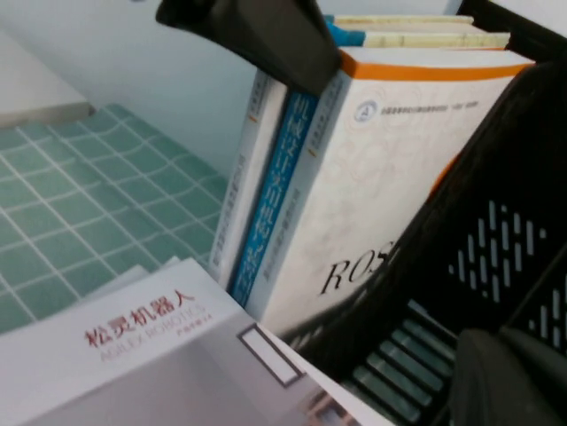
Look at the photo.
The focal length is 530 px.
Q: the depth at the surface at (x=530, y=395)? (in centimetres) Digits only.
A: 8.5
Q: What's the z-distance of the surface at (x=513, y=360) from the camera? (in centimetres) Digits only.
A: 9.6
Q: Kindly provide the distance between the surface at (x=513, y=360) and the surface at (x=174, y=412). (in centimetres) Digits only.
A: 19.2
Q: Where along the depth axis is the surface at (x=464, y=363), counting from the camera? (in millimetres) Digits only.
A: 107
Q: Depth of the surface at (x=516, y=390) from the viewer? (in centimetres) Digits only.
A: 8.6
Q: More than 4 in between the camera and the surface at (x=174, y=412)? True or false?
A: true
